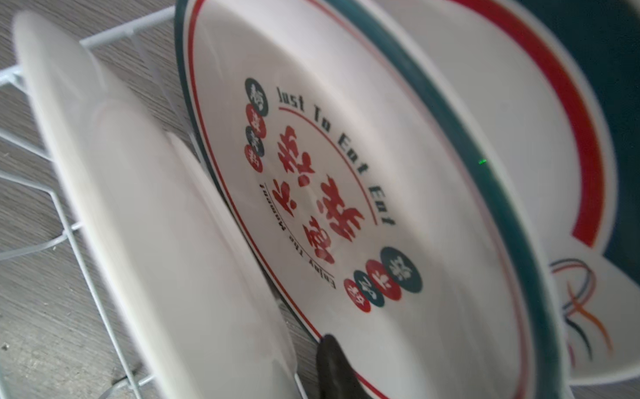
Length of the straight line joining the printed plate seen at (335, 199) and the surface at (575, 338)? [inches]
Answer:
3.7 in.
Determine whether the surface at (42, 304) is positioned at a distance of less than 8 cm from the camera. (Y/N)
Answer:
N.
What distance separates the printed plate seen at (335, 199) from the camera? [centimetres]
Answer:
11.4 cm.
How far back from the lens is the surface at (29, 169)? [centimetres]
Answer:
19.9 cm.
